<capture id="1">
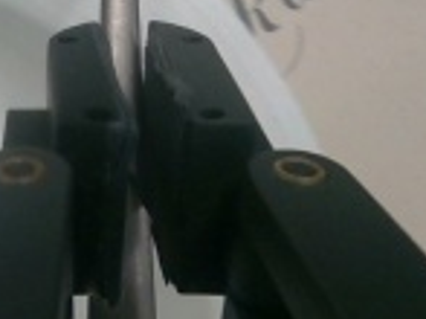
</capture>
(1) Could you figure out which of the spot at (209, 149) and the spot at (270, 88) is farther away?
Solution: spot at (270, 88)
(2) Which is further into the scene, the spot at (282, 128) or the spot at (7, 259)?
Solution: spot at (282, 128)
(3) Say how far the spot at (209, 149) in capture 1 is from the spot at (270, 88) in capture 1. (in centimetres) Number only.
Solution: 6.5
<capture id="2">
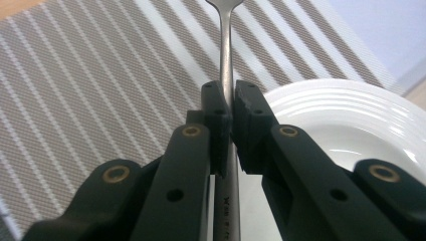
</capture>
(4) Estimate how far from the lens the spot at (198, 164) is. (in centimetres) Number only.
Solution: 6.5
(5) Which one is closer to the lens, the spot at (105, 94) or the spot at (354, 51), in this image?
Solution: spot at (105, 94)
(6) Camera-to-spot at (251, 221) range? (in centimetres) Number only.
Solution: 14.5
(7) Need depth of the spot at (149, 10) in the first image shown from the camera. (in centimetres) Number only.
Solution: 14.4
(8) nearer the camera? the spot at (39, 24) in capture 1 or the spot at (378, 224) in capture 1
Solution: spot at (378, 224) in capture 1
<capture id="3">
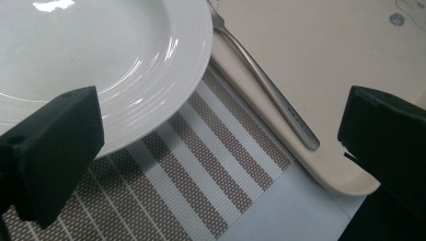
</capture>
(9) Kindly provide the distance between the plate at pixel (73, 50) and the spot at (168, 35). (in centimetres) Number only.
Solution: 7.0
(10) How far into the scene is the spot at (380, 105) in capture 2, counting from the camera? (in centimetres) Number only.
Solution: 15.0
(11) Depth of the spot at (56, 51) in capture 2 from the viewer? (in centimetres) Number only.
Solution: 16.8
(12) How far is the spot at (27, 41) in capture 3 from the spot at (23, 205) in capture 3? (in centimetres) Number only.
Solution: 15.6
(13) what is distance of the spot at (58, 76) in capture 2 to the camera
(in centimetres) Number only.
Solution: 16.4
